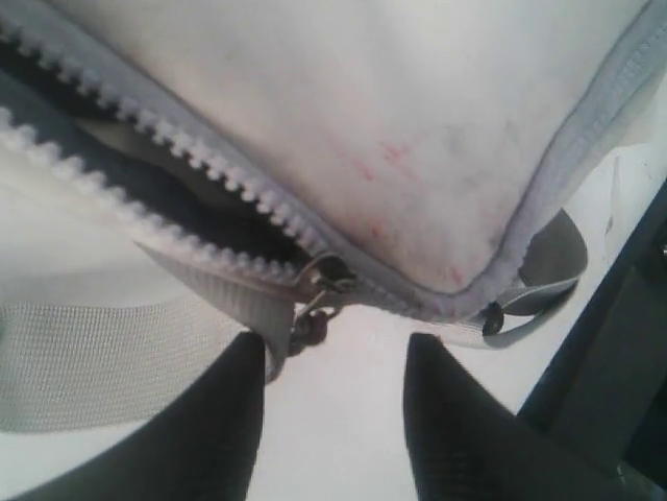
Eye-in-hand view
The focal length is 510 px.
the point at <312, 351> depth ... 22.3 cm
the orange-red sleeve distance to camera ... not in the image
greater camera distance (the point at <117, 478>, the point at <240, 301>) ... the point at <240, 301>
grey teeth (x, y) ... <192, 147>
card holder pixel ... not visible
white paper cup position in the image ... white paper cup not found
